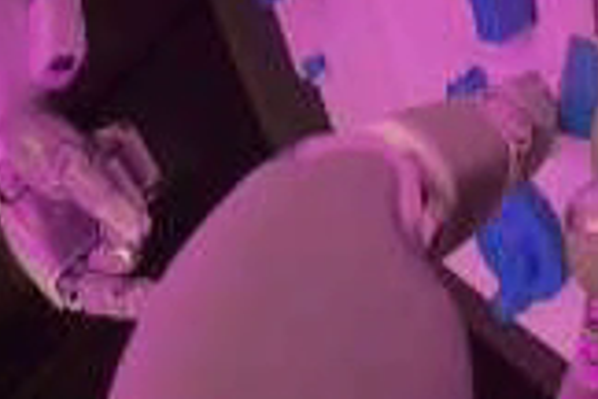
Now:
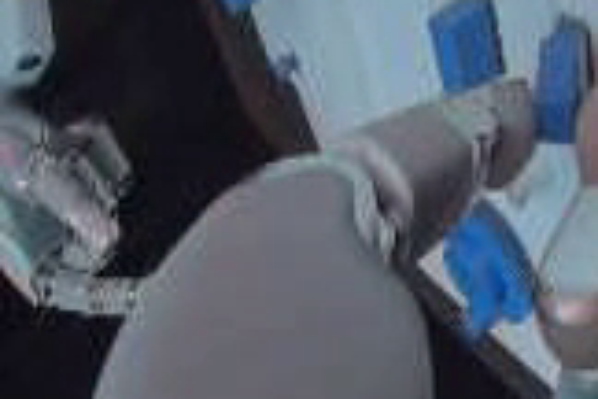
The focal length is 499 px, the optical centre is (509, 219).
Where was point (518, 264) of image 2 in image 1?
[552, 232]
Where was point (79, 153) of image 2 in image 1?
[109, 155]
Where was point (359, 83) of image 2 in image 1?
[388, 74]
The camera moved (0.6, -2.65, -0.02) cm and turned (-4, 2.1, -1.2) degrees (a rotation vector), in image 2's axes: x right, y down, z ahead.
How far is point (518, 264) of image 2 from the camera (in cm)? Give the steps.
In image 1: (552, 232)
Lens distortion: too large to triangulate
Estimated depth ~ 22.1 cm
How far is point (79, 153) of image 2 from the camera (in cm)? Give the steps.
In image 1: (109, 155)
Lens distortion: too large to triangulate
Estimated depth ~ 25.6 cm
